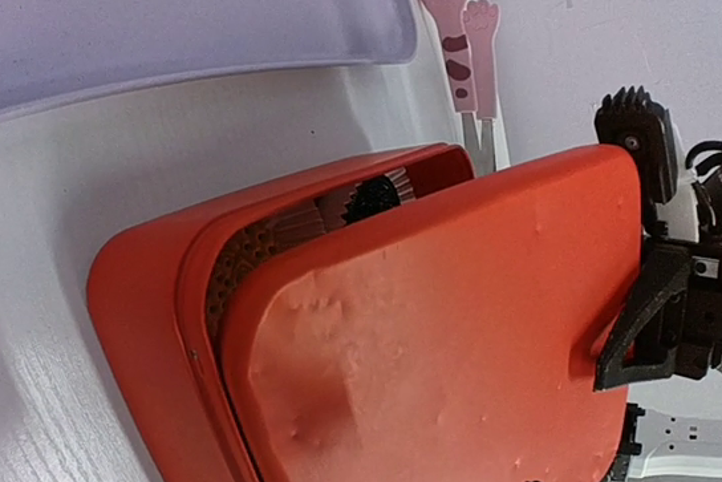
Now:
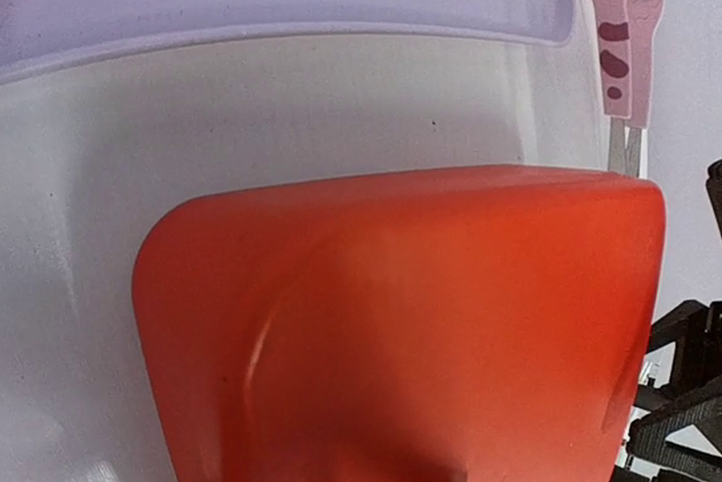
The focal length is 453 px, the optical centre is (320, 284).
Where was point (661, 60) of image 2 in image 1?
[506, 59]
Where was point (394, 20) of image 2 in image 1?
[280, 61]
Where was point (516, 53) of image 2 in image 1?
[373, 73]
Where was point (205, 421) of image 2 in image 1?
on the gripper
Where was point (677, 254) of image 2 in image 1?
hidden
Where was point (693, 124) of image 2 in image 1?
[542, 108]
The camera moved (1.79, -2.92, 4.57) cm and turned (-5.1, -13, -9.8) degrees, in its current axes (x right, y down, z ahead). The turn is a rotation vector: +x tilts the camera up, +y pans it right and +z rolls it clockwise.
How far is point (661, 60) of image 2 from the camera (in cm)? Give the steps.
In image 1: (506, 59)
Lens distortion: too large to triangulate
Depth ≈ 33.5 cm
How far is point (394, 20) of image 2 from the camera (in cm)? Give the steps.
In image 1: (280, 61)
Lens distortion: too large to triangulate
Depth ≈ 12.9 cm
